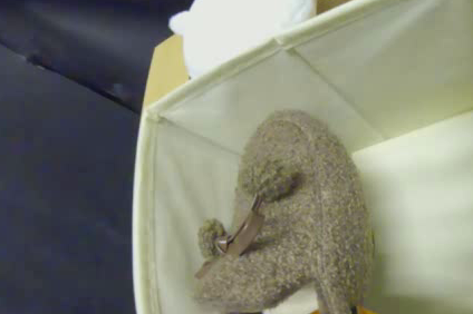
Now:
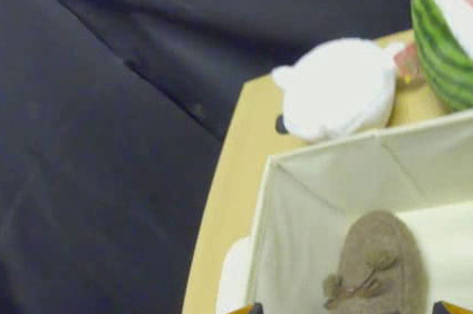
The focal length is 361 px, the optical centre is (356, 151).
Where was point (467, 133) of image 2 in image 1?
[416, 11]
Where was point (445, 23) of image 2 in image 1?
out of view
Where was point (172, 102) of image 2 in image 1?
[88, 89]
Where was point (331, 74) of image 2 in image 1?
[231, 1]
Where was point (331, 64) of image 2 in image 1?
out of view
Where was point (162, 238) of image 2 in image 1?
[113, 239]
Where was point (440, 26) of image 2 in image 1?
out of view
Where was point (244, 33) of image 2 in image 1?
out of view
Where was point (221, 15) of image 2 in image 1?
out of view
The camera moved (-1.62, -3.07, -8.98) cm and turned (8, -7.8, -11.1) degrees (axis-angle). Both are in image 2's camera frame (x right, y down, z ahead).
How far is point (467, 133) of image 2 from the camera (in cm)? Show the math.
Same point in image 1: (416, 11)
Lens distortion: too large to triangulate
Depth by eye: about 26.9 cm
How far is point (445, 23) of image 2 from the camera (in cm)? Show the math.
Same point in image 1: out of view, so can't triangulate
Depth by eye: about 35.6 cm
